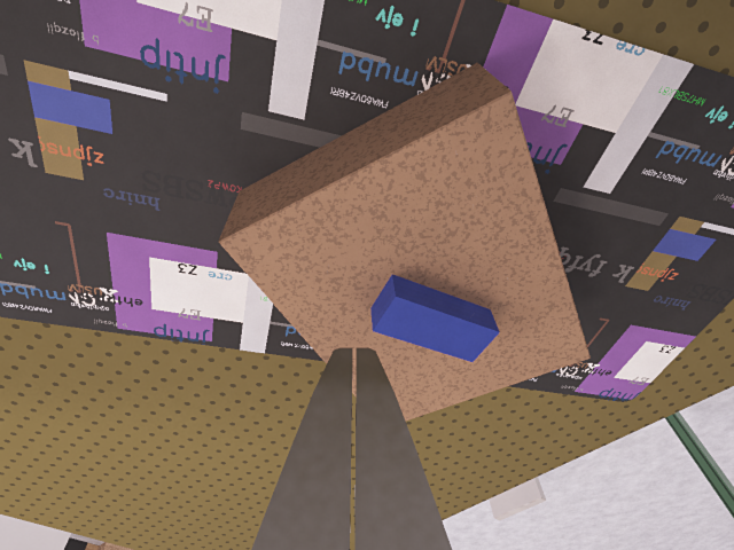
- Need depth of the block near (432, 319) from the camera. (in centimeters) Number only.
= 22
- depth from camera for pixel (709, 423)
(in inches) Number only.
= 77
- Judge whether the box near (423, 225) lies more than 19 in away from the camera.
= No
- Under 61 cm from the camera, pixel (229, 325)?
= Yes
